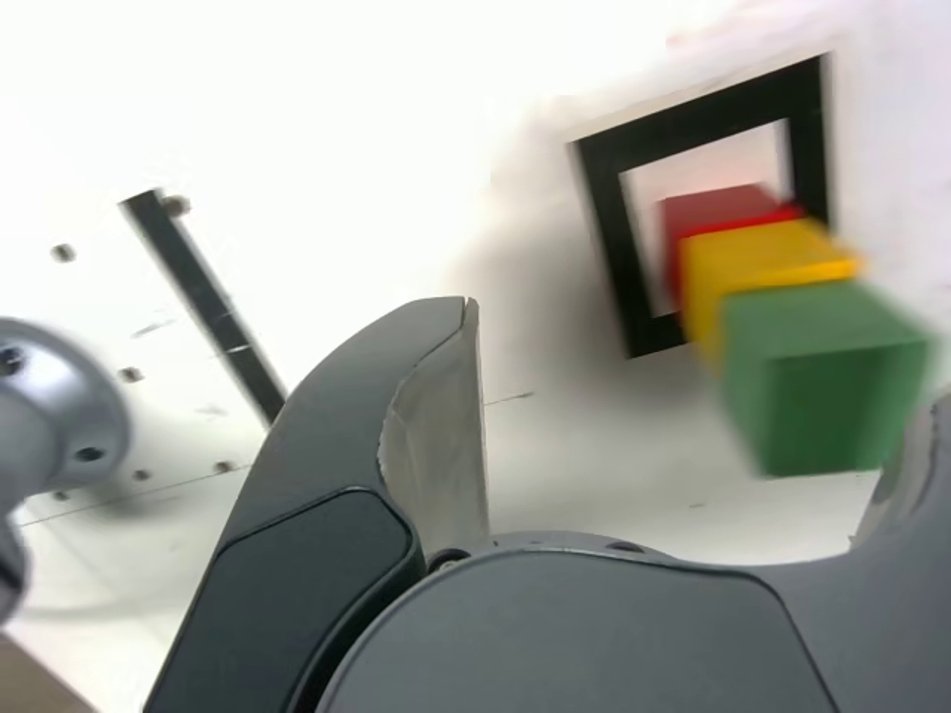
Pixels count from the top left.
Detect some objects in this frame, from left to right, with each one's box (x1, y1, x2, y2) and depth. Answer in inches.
1. red cube: [661, 184, 802, 310]; 8.9 in
2. yellow cube: [681, 218, 859, 370]; 7.4 in
3. green cube: [721, 281, 929, 475]; 5.8 in

